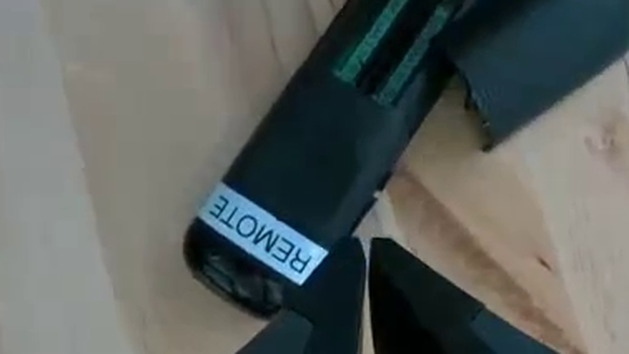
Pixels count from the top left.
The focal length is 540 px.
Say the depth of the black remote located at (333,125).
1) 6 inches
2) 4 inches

1

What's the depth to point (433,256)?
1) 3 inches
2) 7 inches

2

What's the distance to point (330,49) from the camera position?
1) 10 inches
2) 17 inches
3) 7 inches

3

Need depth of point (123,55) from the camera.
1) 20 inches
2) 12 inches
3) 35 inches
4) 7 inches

4

